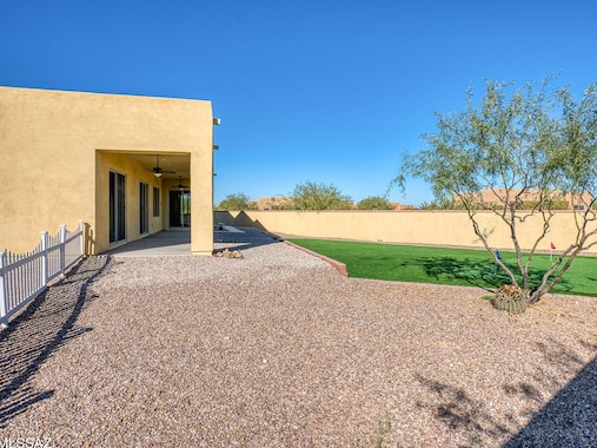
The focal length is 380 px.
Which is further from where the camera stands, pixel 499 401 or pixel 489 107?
pixel 489 107

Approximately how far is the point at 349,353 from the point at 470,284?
536 cm

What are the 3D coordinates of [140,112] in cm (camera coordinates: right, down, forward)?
(-444, -316, 1108)

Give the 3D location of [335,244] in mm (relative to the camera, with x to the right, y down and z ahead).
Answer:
(1999, 1101, 20348)

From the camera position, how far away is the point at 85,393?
3566 mm

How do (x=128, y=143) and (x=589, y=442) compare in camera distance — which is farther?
(x=128, y=143)

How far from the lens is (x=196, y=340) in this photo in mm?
4980

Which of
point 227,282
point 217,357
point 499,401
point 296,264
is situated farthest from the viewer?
point 296,264

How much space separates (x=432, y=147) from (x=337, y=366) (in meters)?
4.46

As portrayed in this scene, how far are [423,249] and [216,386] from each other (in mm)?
15182

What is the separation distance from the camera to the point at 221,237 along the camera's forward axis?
758 inches

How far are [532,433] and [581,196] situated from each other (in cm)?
468

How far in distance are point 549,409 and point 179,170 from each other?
1716cm

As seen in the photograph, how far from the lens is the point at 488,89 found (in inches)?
248

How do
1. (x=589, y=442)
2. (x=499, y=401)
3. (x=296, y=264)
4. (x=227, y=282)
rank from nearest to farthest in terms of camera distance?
(x=589, y=442)
(x=499, y=401)
(x=227, y=282)
(x=296, y=264)

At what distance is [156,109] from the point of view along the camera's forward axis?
11130 mm

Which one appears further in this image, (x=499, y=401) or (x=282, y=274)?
(x=282, y=274)

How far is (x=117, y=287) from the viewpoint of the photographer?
306 inches

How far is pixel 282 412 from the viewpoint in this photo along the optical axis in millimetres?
3245

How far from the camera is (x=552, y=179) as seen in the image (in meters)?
5.96

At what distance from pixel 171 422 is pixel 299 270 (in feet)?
22.5

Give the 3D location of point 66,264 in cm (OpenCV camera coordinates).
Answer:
(-522, 91, 906)

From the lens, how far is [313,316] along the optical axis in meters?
5.98
